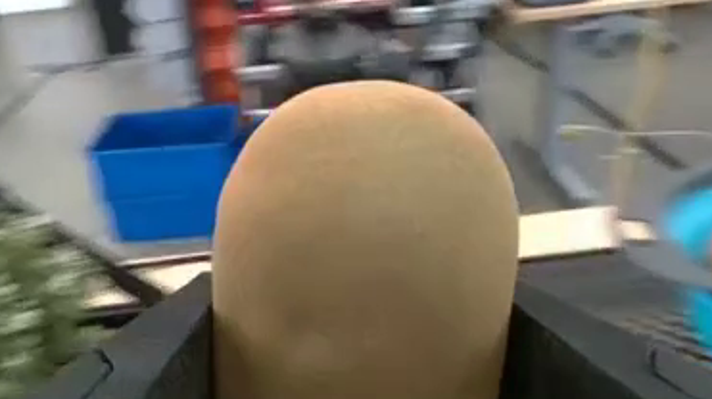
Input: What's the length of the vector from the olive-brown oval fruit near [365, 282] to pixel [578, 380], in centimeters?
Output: 2.8
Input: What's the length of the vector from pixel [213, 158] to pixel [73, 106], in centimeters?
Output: 169.7
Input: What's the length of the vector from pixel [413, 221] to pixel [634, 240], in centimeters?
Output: 33.2
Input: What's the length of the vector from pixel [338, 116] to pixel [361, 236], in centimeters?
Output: 1.7
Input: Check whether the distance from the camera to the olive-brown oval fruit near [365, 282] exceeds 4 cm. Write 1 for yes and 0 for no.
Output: 1
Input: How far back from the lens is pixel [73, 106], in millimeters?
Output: 3351
